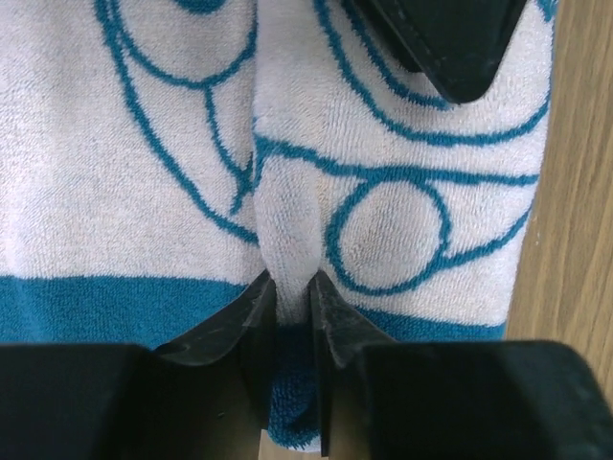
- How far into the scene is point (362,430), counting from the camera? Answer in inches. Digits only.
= 1.2
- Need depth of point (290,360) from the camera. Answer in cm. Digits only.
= 13.7
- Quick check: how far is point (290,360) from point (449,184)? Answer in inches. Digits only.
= 3.4
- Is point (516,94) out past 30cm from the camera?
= no
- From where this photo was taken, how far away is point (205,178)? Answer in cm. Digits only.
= 14.9
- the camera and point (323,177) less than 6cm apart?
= no
